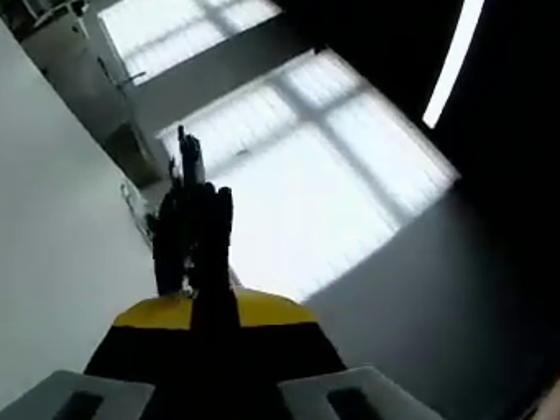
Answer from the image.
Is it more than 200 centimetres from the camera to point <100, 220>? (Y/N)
N
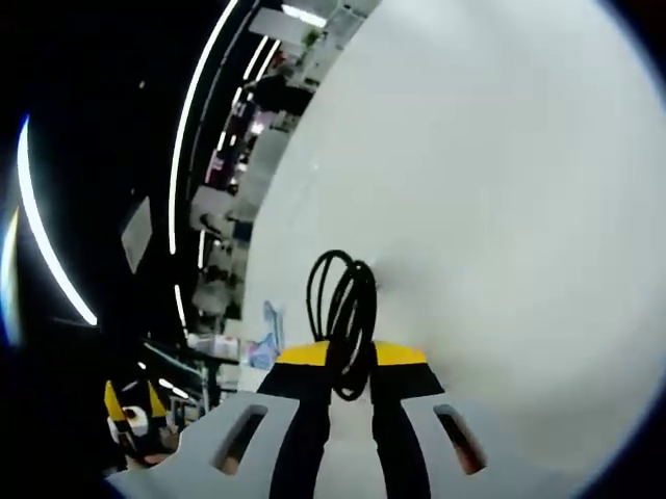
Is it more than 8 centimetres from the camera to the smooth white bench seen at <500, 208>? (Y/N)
Y
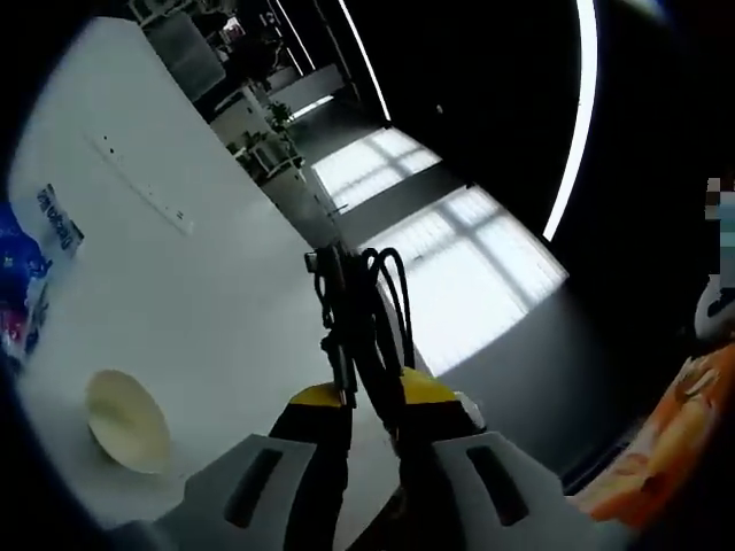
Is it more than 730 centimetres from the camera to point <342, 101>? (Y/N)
N
